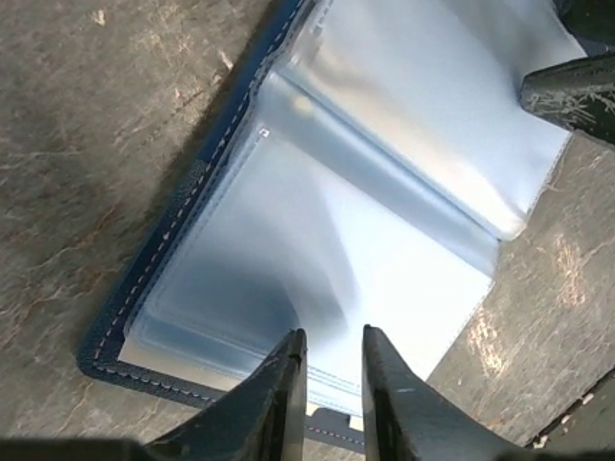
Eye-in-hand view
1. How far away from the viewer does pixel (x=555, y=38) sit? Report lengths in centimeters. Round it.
About 16 centimeters from the camera.
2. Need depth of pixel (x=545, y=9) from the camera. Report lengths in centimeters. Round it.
Depth: 16 centimeters.
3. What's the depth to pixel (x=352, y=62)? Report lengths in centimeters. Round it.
I'd estimate 13 centimeters.
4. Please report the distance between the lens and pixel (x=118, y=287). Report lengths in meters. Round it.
Pixel (x=118, y=287) sits about 0.13 meters away.
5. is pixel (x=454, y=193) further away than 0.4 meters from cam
No
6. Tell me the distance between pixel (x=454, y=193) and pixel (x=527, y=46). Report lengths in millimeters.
46 millimeters or so.
